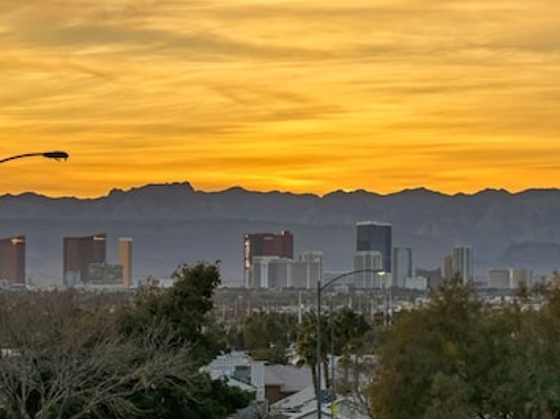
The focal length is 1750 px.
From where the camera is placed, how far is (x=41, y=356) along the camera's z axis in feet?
205

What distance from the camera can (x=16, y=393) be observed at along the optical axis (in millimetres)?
62109

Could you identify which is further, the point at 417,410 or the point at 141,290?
the point at 141,290

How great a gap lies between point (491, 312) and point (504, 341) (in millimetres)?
1094

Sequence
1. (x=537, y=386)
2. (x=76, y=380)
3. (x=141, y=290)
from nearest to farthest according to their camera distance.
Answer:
(x=537, y=386), (x=76, y=380), (x=141, y=290)

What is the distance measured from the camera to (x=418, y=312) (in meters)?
31.8

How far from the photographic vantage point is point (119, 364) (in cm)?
6277

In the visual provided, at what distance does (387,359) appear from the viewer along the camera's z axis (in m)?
31.4

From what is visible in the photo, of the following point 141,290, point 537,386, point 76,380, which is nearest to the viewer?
point 537,386

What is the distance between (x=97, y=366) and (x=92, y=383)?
1.50 m

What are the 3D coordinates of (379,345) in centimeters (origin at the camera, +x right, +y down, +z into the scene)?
(187, 257, 3298)

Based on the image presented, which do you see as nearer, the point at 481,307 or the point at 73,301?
the point at 481,307

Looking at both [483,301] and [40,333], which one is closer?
[483,301]

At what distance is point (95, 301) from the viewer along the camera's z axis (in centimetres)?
7285

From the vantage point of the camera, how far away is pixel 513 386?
1205 inches

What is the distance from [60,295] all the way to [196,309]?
560cm

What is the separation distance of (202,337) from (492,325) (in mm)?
39687

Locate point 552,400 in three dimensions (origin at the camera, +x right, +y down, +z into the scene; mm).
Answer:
(4808, 3378, 30918)

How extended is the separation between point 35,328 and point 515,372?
35009 millimetres

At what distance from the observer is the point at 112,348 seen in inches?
2444

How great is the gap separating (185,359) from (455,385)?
36449mm

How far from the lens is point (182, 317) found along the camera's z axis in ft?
229

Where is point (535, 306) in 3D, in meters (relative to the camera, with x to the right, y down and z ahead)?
(4.94, 1.88, 33.93)
